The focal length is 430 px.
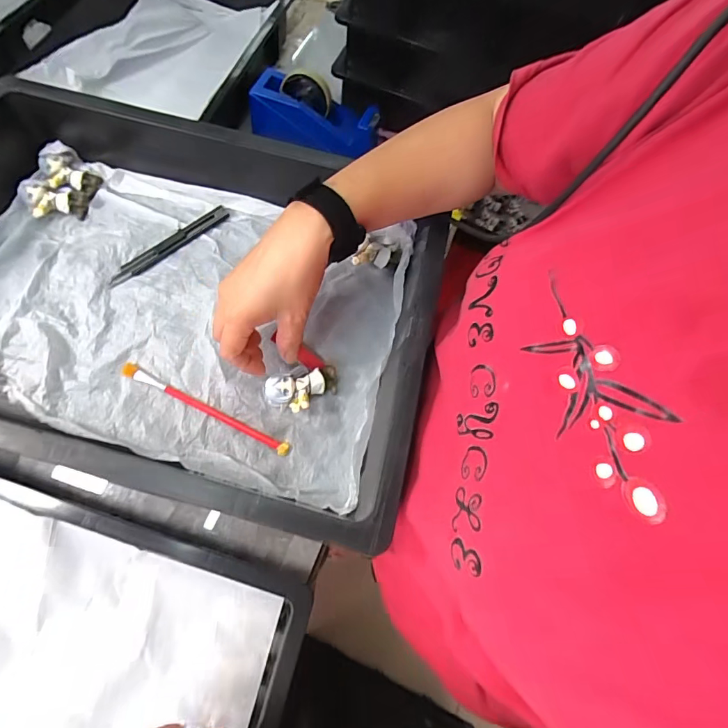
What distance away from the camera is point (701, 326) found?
7.04 inches

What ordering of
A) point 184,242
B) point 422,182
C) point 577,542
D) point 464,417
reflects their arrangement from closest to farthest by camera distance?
point 577,542 < point 464,417 < point 422,182 < point 184,242

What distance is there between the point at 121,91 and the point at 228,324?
588 mm

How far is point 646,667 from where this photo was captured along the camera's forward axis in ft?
0.56

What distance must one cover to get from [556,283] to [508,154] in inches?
5.28

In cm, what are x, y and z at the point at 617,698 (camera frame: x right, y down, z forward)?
(9.1, 12.0, 18.0)

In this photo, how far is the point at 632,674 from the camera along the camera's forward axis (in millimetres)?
175

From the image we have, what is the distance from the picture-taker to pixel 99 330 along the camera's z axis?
0.38m

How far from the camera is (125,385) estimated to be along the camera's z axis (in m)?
0.37

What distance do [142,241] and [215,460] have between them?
23.3 cm

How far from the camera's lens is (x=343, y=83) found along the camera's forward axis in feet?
1.89

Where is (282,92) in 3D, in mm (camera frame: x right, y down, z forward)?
(-112, -369, 545)

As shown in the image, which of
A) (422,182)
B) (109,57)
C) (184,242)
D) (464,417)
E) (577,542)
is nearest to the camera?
(577,542)

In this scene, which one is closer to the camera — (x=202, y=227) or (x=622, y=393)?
(x=622, y=393)

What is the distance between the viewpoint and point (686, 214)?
0.19 meters

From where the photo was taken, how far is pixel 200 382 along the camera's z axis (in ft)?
1.25

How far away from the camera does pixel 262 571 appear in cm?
41.9

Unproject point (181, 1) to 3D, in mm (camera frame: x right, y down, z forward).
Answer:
(-299, -593, 627)

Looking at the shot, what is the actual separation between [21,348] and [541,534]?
41.7cm

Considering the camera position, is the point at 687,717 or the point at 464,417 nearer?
the point at 687,717

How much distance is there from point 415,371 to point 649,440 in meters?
0.16

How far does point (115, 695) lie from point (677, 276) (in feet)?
1.82
